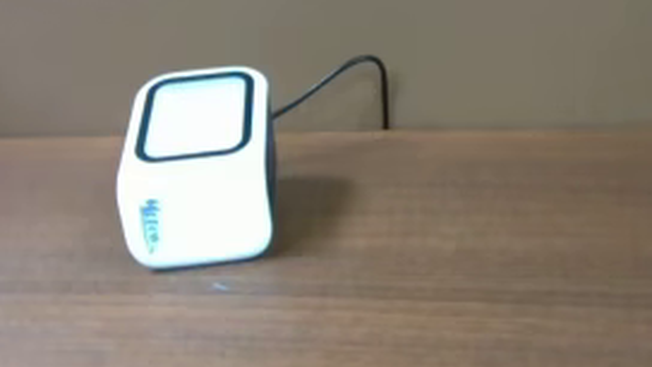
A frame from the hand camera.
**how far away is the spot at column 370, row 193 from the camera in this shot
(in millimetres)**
550 mm

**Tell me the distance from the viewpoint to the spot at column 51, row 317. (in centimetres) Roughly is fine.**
47 cm

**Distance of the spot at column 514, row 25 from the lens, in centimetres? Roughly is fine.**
57 cm

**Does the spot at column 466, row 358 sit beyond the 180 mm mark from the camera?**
yes

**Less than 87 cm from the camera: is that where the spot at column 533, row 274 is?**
yes

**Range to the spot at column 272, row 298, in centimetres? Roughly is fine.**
46 cm

